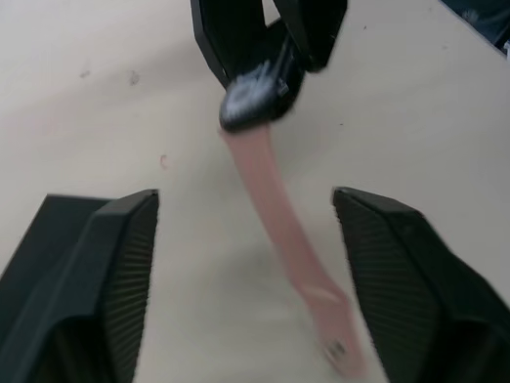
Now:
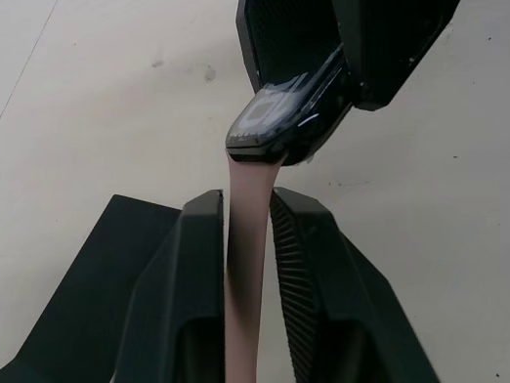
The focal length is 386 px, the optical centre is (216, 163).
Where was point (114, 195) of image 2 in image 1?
[48, 195]
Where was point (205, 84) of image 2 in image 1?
[131, 87]
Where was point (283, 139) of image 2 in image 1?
moved
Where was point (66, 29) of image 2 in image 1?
out of view
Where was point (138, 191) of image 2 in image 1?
[71, 190]
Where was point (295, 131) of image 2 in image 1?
moved
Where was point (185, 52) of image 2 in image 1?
[111, 61]
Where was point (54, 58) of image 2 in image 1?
out of view
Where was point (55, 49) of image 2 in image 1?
out of view
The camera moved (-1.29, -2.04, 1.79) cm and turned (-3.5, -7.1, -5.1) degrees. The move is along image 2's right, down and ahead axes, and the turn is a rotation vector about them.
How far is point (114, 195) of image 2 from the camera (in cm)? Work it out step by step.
In image 1: (48, 195)
Lens distortion: small
Without the rotation = (48, 195) rotated by (3.5, 7.1, 5.1) degrees = (101, 158)
Shift in y = 158 - 195 = -37 px
Pixels from centre = 158 - 163 = -5 px
Depth = (focal length * move down - pixels from centre * move ahead) / shift = (386 * (-2.04) - (-5) * 1.79) / (-37) = (-787.44 - (-8.95)) / (-37) = -778.49 / (-37) = 21.0 cm
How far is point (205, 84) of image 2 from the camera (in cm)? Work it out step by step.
In image 1: (131, 87)
Lens distortion: small
Without the rotation = (131, 87) rotated by (3.5, 7.1, 5.1) degrees = (187, 59)
Shift in y = 59 - 84 = -25 px
Pixels from centre = 59 - 163 = -104 px
Depth = (focal length * move down - pixels from centre * move ahead) / shift = (386 * (-2.04) - (-104) * 1.79) / (-25) = (-787.44 - (-186.16)) / (-25) = -601.28 / (-25) = 24.1 cm
